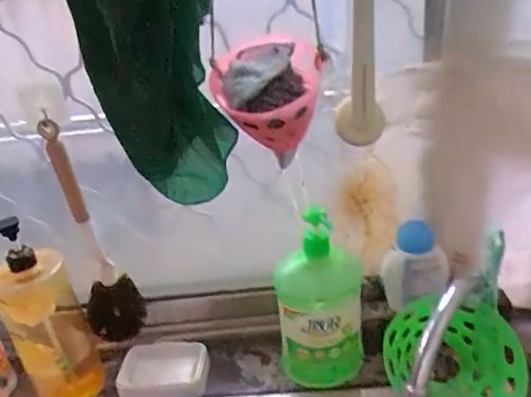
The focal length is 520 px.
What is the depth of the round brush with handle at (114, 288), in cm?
71.2
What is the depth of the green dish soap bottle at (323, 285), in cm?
71.1
